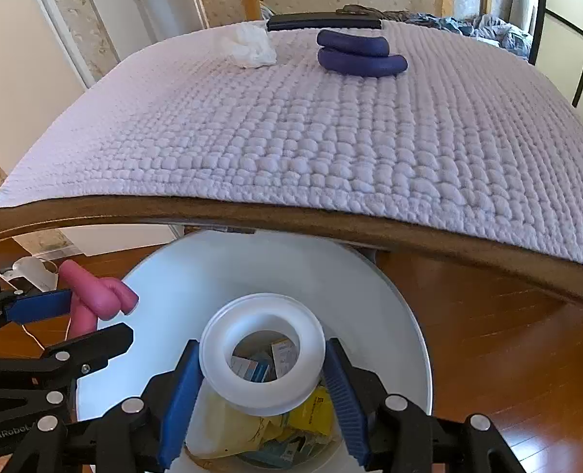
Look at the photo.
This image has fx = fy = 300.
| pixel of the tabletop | (327, 145) |
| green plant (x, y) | no green plant in view |
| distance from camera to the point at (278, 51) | 328 mm |
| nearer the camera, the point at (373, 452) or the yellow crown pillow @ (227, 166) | not in frame |
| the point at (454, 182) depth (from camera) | 168 mm |
